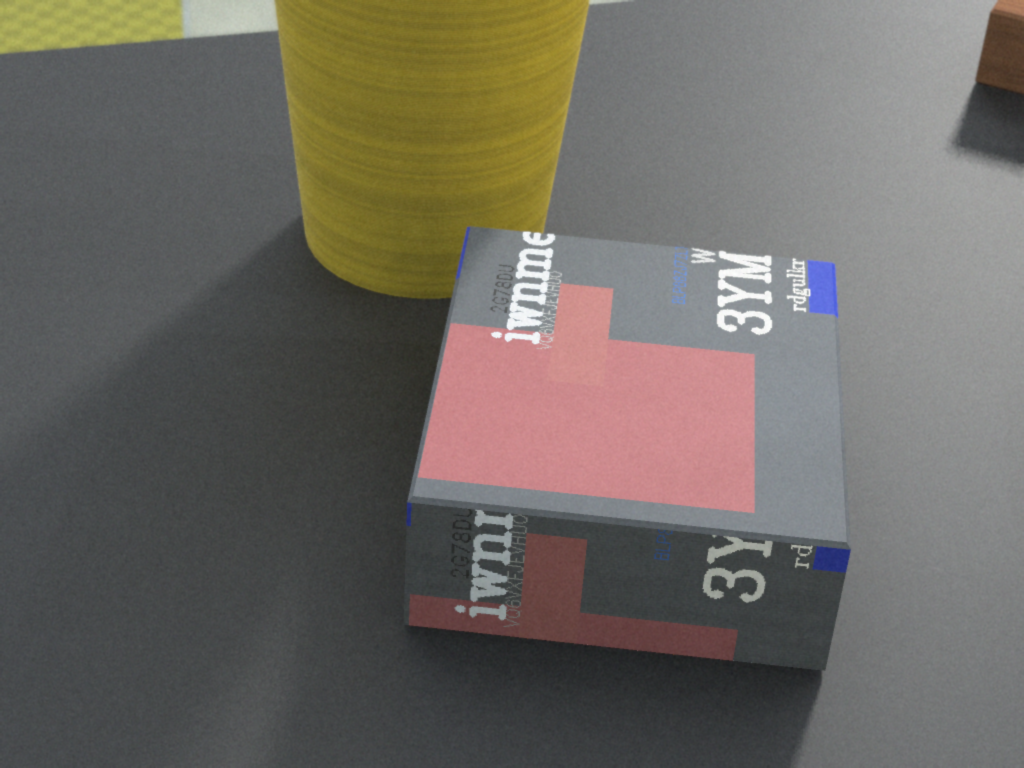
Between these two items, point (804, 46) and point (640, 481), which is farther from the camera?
point (804, 46)

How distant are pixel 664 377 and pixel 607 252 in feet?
0.13

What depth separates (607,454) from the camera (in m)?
0.34

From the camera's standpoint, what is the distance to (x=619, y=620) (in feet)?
1.10

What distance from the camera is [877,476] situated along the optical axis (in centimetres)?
38.1

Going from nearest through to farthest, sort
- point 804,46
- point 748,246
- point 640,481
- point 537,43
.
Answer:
point 640,481
point 537,43
point 748,246
point 804,46

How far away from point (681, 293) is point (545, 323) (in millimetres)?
28

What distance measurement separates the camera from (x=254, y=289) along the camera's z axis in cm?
42.0

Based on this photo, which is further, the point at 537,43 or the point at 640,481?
the point at 537,43

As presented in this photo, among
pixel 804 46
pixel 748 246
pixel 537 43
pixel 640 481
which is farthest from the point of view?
pixel 804 46

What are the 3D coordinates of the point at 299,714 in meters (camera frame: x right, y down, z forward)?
(-0.035, 0.054, 0.324)

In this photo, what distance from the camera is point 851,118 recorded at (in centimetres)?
49.2

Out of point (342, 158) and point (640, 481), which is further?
point (342, 158)

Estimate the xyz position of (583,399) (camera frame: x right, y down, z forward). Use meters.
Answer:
(0.012, 0.003, 0.348)

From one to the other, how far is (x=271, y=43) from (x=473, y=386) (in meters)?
0.19

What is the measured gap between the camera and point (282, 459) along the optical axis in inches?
14.79

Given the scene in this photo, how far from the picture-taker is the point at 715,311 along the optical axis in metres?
0.37

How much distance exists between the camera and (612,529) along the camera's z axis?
0.32 meters

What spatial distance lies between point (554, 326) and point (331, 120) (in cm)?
6.9

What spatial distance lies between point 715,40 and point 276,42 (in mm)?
114

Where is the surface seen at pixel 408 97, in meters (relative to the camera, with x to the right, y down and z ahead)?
(-0.020, -0.055, 0.386)

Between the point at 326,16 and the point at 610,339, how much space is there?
8.4 cm

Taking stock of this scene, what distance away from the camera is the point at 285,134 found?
471 millimetres
